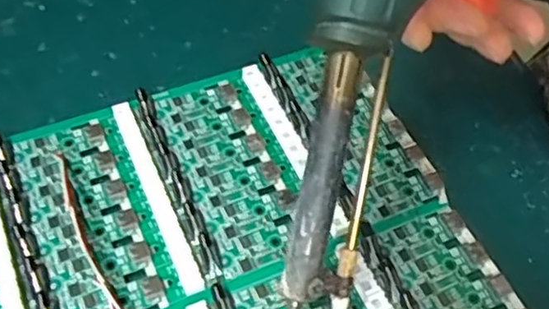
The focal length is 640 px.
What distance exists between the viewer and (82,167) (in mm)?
276

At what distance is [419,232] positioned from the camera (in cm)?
26.7

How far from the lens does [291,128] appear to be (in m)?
0.289

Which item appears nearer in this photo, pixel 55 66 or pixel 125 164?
pixel 125 164

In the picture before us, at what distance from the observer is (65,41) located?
0.322m

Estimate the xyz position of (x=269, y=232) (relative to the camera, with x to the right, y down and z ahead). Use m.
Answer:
(-0.002, 0.032, 0.262)

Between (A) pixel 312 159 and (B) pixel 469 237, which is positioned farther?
(B) pixel 469 237

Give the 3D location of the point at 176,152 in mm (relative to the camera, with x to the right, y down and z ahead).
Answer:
(-43, -1, 283)

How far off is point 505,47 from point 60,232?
188 mm

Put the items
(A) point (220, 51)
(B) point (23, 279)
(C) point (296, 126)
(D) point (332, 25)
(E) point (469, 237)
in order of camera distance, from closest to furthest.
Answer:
1. (D) point (332, 25)
2. (B) point (23, 279)
3. (E) point (469, 237)
4. (C) point (296, 126)
5. (A) point (220, 51)

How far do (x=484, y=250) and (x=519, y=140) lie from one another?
0.066 metres

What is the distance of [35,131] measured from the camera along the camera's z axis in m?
0.286

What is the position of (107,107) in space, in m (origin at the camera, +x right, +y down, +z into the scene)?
(-0.077, -0.022, 0.296)

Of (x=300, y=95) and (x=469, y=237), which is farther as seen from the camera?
(x=300, y=95)

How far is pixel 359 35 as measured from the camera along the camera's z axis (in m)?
0.200

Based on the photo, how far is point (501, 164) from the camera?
0.959 ft

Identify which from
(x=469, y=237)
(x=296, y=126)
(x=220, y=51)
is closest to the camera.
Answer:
(x=469, y=237)

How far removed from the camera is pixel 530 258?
0.263 metres

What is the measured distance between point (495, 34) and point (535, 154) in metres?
0.082

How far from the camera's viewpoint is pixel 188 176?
27.6 cm

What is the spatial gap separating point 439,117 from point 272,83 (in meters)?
0.081

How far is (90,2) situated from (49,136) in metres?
0.090

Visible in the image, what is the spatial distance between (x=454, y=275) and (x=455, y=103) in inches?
3.60
